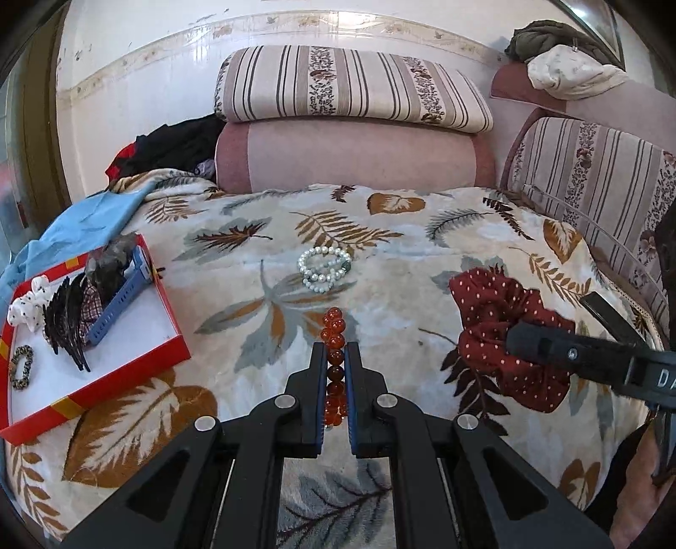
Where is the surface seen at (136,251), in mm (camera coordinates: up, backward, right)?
(38, -246, -243)

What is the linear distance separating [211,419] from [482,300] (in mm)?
138

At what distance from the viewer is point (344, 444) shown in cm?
14.8

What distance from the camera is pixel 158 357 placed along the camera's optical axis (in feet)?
0.561

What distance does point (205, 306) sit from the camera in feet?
0.823

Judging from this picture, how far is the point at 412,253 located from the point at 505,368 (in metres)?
0.270

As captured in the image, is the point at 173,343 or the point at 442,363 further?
the point at 442,363

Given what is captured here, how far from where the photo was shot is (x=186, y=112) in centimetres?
66.0

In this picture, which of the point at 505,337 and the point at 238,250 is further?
the point at 238,250

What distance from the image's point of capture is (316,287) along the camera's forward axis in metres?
0.284

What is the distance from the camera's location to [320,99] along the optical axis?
47.9 centimetres

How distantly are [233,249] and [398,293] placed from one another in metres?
0.228

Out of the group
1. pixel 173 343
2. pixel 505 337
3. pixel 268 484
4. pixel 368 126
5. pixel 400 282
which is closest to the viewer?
pixel 268 484

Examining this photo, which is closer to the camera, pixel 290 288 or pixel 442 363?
pixel 442 363

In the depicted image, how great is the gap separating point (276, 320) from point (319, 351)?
14.4 cm

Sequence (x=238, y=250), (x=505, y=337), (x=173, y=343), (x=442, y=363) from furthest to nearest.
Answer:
1. (x=238, y=250)
2. (x=442, y=363)
3. (x=173, y=343)
4. (x=505, y=337)

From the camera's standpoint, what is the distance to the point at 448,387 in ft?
0.610

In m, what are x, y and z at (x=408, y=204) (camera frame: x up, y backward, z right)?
(0.163, -0.507, 0.150)

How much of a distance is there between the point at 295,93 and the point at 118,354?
0.585 meters

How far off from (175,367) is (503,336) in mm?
243

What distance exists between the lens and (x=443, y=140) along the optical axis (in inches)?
23.10

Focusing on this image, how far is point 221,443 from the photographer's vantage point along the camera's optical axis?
2.42 inches

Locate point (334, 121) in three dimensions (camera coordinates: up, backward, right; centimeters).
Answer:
(39.5, -54.8, -0.4)
